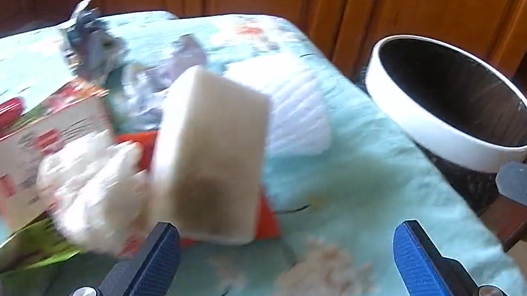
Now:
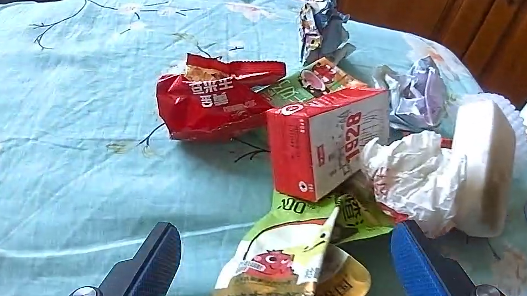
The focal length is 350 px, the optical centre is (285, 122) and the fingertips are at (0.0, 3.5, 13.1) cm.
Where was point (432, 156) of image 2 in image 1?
[93, 162]
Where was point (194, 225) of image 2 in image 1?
out of view
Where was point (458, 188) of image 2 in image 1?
[122, 194]
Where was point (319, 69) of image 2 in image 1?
[66, 90]
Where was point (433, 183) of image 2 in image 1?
[83, 196]
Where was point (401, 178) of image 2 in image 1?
[61, 196]
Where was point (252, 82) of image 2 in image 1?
out of view
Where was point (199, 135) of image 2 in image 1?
out of view
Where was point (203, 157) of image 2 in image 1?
out of view
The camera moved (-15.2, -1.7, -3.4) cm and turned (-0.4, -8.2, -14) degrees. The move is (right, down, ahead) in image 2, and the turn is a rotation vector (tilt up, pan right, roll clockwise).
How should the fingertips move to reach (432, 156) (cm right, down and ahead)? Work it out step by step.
Match in image 1: (93, 162)
Lens distortion: too large to triangulate
Estimated depth ≈ 18.4 cm
Right of the camera ≈ 8.3 cm
Down from the camera ≈ 1.9 cm
Offset = (right, down, depth) - fingertips = (8.3, 1.9, 18.4) - (0.0, 3.5, 13.1) = (8.3, -1.6, 5.3) cm
Would the fingertips close on that exact spot? no
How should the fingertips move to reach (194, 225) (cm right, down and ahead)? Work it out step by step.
Match in image 1: out of view, so can't triangulate
Estimated depth ≈ 19.9 cm
Right of the camera ≈ -5.5 cm
Down from the camera ≈ 6.2 cm
Offset = (right, down, depth) - fingertips = (-5.5, 6.2, 19.9) - (0.0, 3.5, 13.1) = (-5.5, 2.7, 6.8) cm
Would the fingertips close on that exact spot? no
